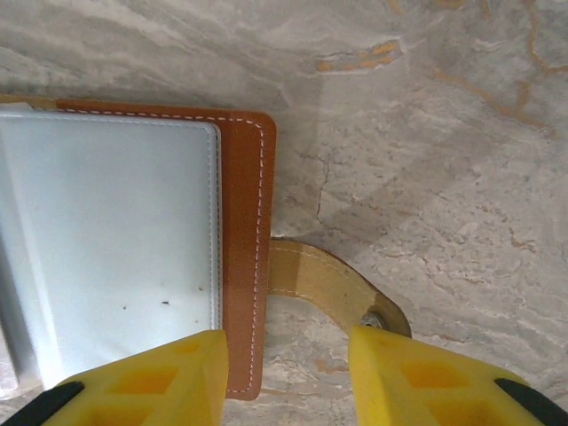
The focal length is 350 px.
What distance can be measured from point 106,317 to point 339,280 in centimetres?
7.6

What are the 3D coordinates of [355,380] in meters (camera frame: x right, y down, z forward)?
(0.018, 0.043, 0.088)

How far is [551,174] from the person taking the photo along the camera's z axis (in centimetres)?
11.5

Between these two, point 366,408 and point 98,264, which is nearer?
point 366,408

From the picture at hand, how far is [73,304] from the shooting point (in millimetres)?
107

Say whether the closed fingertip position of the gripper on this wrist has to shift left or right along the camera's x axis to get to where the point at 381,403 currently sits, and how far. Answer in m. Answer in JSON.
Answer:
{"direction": "right", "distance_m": 0.017}

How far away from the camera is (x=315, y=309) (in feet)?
0.42

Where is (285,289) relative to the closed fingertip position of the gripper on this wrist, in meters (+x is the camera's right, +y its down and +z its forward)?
(-0.001, -0.009, 0.027)

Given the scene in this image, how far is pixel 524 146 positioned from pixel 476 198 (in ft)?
0.07

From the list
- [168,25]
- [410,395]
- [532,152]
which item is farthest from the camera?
[532,152]

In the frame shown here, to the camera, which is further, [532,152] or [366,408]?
[532,152]

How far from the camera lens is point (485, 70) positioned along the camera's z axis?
10.0 cm

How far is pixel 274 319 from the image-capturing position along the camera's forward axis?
0.425 ft

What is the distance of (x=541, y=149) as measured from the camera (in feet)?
0.37

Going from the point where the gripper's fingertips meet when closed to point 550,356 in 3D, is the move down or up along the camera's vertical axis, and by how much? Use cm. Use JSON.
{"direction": "down", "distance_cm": 2.7}

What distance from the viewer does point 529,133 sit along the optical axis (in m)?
0.11

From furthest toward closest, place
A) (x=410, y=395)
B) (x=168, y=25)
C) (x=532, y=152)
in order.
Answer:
(x=532, y=152) → (x=168, y=25) → (x=410, y=395)

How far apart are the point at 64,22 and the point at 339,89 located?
74 mm

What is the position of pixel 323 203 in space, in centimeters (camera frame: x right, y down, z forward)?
(1.2, -0.3, 11.3)

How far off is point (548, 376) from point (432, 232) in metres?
0.10

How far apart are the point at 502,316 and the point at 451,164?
7.3 centimetres

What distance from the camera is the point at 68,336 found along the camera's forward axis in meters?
0.11

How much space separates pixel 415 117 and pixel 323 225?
4.4 cm

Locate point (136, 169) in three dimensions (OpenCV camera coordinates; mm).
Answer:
(-40, -12, 93)

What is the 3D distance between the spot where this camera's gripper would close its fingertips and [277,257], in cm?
3.0

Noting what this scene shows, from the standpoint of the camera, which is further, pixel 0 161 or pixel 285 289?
pixel 285 289

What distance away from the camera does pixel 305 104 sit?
0.327ft
